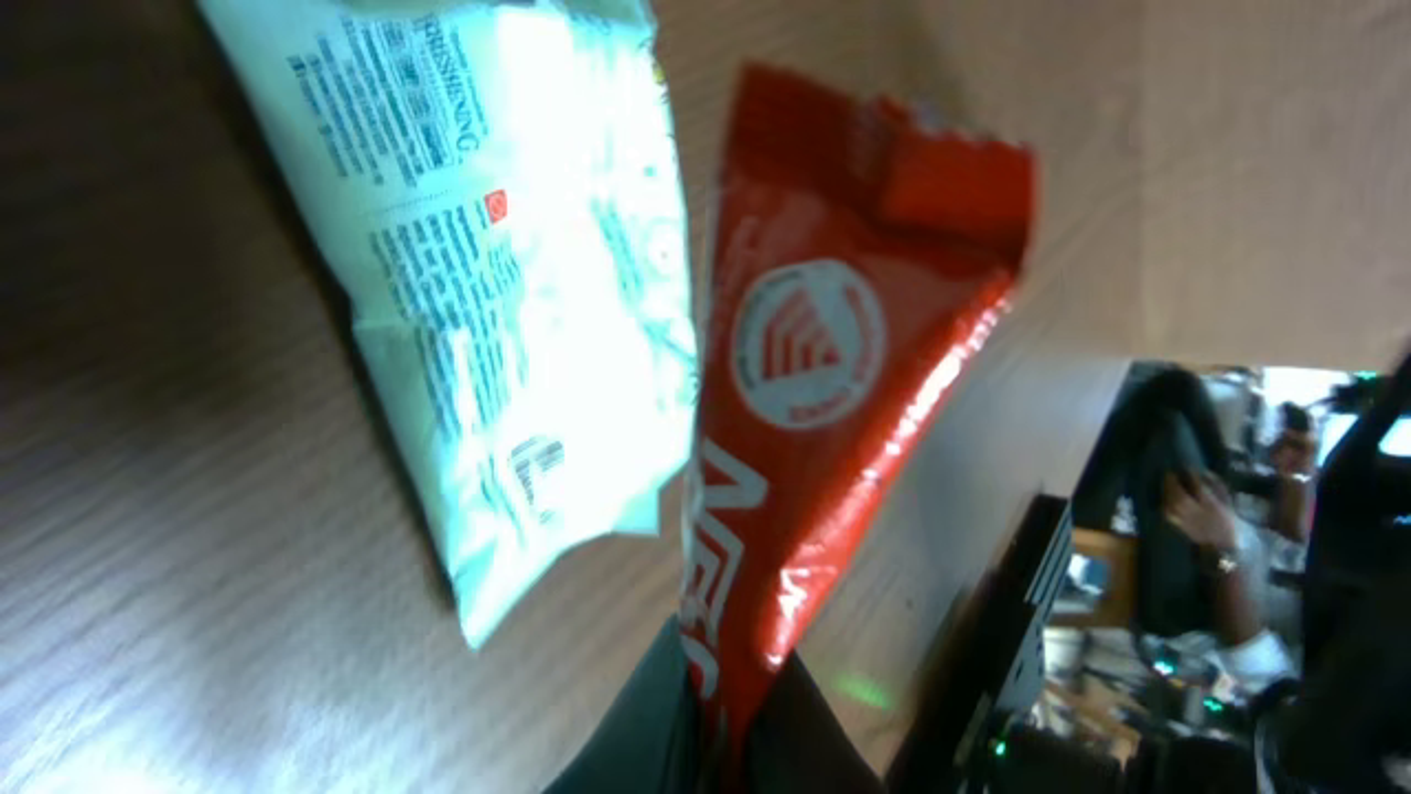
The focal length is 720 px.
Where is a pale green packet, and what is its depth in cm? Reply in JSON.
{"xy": [468, 117], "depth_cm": 11.5}
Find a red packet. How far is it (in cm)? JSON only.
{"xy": [874, 217], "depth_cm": 6.3}
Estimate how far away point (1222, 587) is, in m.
1.58
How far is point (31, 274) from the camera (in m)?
0.10
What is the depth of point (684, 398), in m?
0.18
